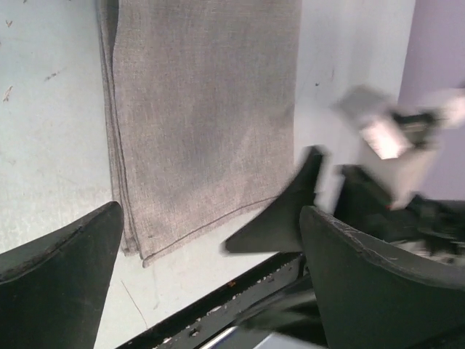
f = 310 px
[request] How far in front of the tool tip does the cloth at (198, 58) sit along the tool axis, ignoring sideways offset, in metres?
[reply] 0.195 metres
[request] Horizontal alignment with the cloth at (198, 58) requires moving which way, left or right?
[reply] left
